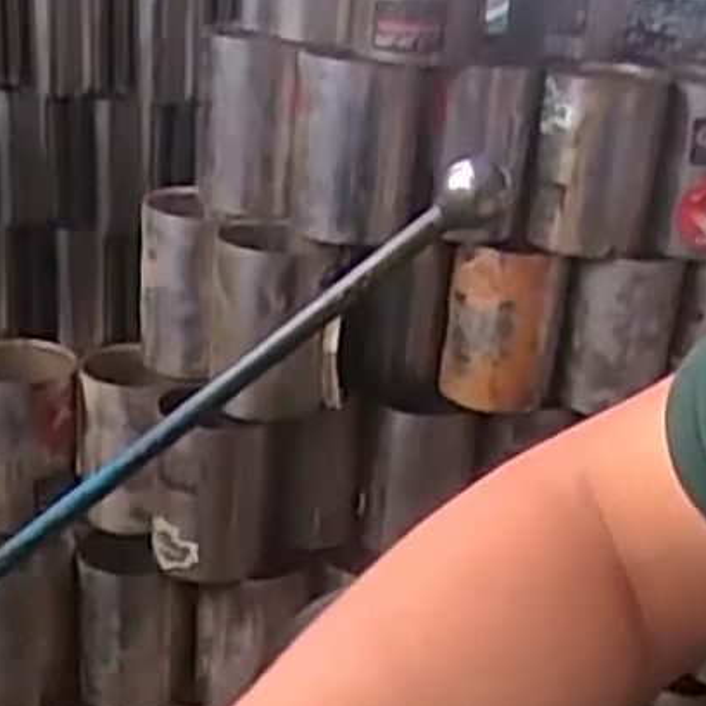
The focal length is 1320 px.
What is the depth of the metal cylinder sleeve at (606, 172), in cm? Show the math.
Opposite edges: (610, 63), (583, 258)
Actual size ≈ 15.1 cm
Size in the image = √((610 − 583)² + (258 − 63)²) = 197 px
Depth = focal length × actual size ÷ size in the image = 1320 × 15.1 ÷ 197 = 101.2 cm
